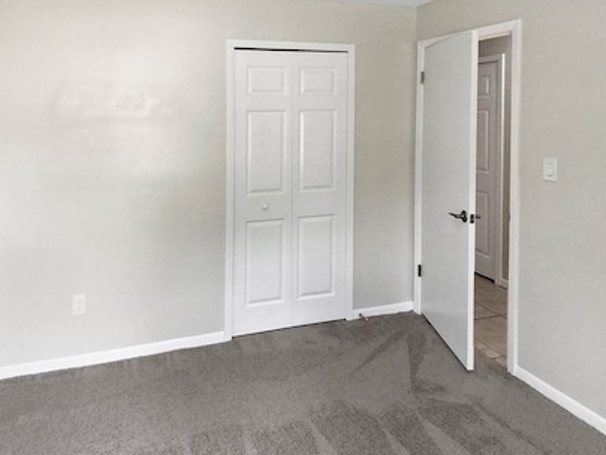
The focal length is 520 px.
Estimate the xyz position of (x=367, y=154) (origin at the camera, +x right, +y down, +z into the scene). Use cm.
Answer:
(48, -54, 389)

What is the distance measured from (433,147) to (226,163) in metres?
1.43

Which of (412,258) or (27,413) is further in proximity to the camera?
(412,258)

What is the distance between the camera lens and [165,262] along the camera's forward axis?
135 inches

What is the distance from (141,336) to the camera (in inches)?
135

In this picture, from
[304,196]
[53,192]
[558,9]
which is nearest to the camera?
[558,9]

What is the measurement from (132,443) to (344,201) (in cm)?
215

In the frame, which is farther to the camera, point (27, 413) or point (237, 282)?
point (237, 282)

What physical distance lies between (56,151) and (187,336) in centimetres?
143

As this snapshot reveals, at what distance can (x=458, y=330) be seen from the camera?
10.8 feet

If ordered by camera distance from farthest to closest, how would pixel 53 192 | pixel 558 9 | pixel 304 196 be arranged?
pixel 304 196 → pixel 53 192 → pixel 558 9

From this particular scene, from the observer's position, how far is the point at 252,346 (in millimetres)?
3563

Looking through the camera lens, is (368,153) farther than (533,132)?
Yes

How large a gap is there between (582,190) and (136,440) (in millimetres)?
2483

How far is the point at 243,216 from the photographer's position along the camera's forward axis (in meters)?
3.60

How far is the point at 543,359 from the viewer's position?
2.90 m

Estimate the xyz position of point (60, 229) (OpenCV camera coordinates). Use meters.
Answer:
(-1.46, 0.01, 3.17)

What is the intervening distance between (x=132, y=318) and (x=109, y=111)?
51.6 inches

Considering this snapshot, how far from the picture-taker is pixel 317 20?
363 centimetres

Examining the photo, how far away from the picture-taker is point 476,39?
3003mm

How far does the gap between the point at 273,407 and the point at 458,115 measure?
6.67 ft

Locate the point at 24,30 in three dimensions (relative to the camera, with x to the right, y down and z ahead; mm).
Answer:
(-1584, -1121, 2979)

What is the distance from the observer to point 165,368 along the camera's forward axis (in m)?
3.25
